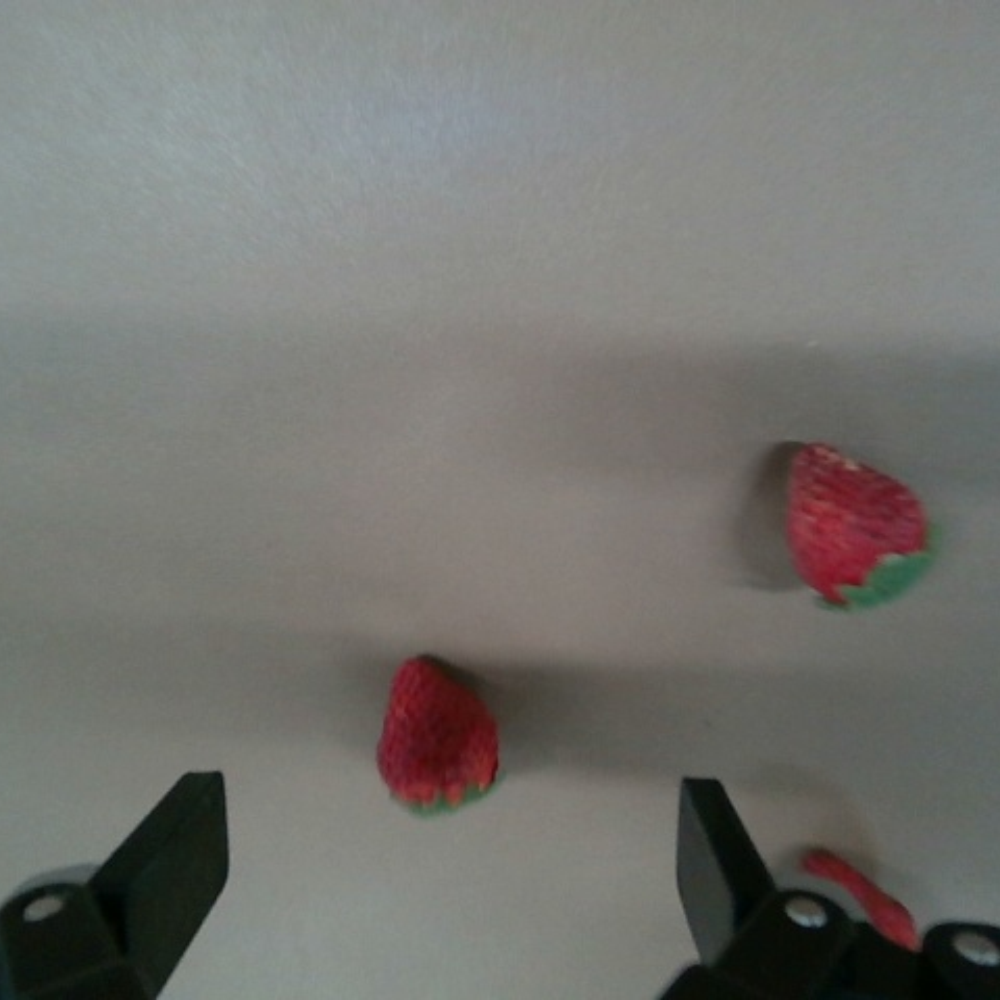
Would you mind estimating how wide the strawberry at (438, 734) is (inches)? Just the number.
1.2
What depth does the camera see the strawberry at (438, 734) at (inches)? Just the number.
7.9
